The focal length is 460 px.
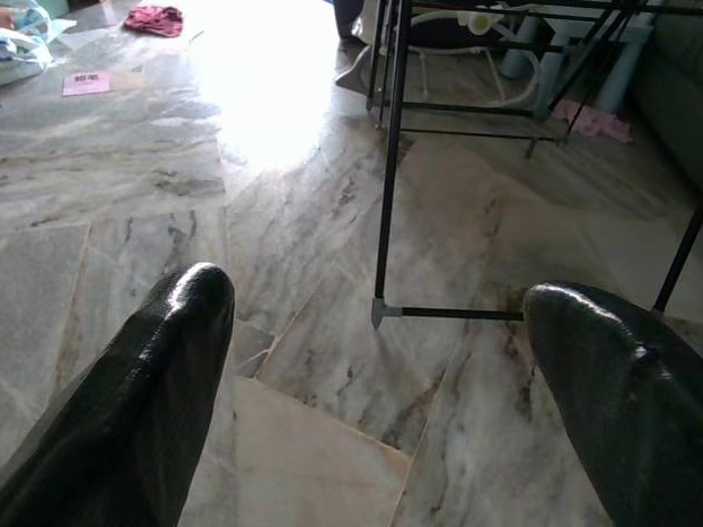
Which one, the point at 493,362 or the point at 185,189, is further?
the point at 185,189

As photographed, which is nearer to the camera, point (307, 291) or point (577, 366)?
point (577, 366)

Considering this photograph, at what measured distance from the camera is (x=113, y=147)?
1.208 metres

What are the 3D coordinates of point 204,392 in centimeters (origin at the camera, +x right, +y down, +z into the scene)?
(-2.6, 2.3, 8.2)

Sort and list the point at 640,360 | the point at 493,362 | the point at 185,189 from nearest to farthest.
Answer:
the point at 640,360 < the point at 493,362 < the point at 185,189

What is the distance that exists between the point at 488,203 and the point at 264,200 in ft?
1.829

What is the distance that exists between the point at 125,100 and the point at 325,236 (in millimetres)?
812

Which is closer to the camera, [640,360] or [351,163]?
[640,360]

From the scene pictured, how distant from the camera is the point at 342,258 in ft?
3.271

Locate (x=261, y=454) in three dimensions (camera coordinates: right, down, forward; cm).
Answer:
(-14.3, 30.3, 72.4)

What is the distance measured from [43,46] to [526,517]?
1.814 metres

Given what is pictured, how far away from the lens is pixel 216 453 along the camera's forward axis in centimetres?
72.0

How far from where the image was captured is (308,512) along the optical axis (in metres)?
0.674

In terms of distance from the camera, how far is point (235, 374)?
0.809 m

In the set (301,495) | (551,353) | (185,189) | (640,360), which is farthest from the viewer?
(185,189)

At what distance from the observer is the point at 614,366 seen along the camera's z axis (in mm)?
72

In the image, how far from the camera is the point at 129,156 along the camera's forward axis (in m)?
1.187

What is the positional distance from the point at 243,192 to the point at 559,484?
2.922 feet

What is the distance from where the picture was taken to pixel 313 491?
27.27 inches

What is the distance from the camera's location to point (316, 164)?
1.208 metres

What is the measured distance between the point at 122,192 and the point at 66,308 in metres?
0.339

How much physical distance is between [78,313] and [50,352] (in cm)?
8.7

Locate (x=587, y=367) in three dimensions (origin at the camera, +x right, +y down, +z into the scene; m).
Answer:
(0.042, 0.018, 0.080)
